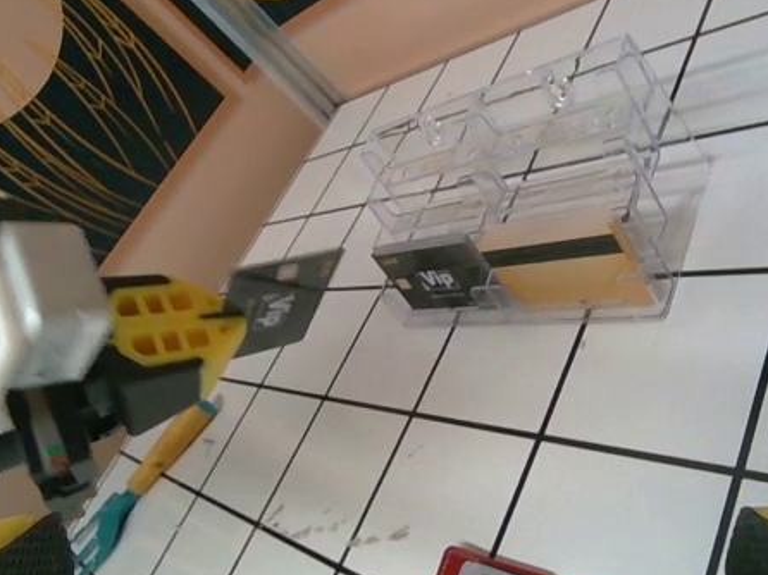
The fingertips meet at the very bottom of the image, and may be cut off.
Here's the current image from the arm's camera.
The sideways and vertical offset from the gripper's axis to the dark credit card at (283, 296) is 2 in left and 3 in down.
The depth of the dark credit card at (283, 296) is 12 in.
